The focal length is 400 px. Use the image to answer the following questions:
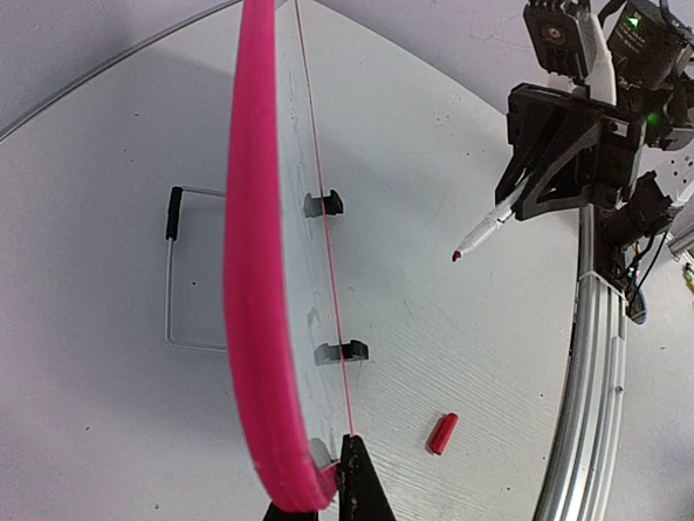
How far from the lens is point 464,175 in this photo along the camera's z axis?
53.7cm

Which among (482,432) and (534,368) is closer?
(482,432)

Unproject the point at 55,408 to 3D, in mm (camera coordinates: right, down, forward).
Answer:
(-227, 118, 240)

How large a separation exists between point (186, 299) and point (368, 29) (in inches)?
23.72

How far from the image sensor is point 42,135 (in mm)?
336

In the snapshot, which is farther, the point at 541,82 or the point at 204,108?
the point at 541,82

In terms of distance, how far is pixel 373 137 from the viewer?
50.6cm

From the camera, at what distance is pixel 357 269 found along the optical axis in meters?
0.400

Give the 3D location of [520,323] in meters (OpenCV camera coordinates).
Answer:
(0.207, 0.076, 0.443)

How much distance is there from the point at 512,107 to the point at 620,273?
0.470 metres

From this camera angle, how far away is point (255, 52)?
0.055 metres

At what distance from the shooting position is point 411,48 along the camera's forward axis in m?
0.701

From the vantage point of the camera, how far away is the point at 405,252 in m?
0.432

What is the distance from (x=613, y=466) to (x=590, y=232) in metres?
0.371

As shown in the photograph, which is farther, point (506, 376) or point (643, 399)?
point (643, 399)

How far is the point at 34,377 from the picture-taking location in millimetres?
242

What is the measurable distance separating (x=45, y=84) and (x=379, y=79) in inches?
19.04

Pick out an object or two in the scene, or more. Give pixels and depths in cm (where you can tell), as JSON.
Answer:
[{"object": "red marker cap", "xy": [441, 433], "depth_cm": 33.9}, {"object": "wire stand", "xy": [173, 214]}]
